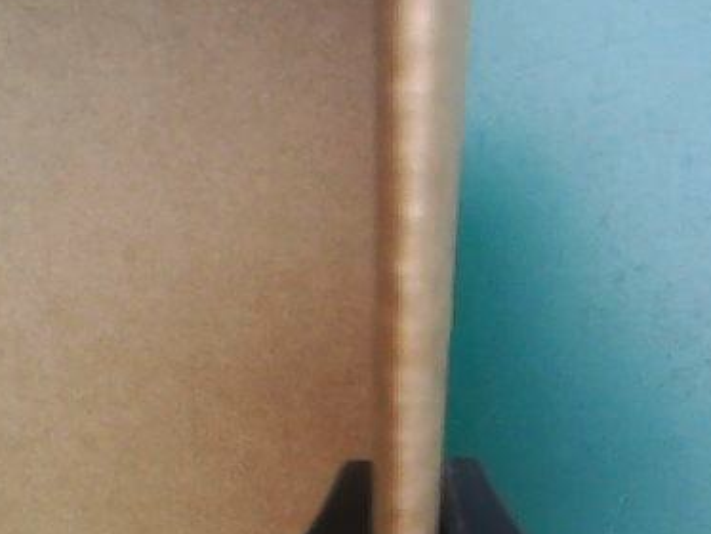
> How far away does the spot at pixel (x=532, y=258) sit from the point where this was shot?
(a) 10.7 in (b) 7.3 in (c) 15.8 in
(a) 10.7 in
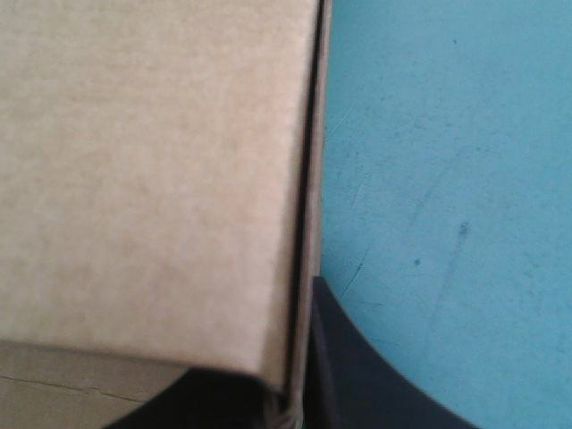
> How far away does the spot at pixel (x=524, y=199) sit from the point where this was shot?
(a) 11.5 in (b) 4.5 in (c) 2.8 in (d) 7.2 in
(a) 11.5 in
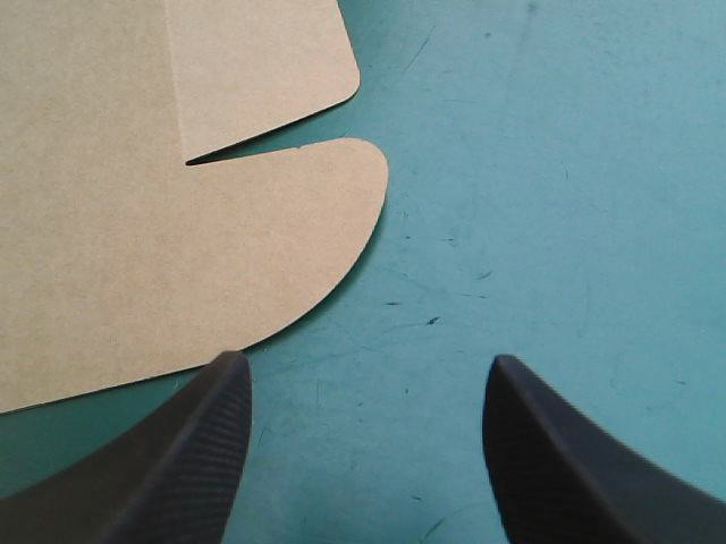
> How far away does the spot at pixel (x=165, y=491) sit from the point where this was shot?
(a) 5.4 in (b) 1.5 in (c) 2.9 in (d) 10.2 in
(c) 2.9 in
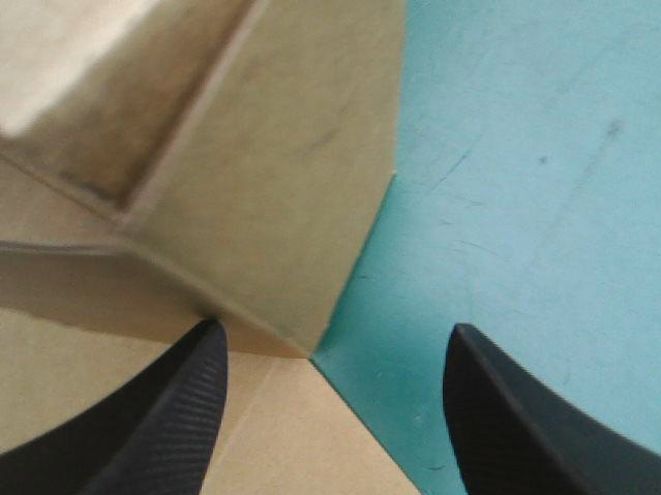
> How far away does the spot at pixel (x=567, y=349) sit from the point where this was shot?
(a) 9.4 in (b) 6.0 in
(a) 9.4 in
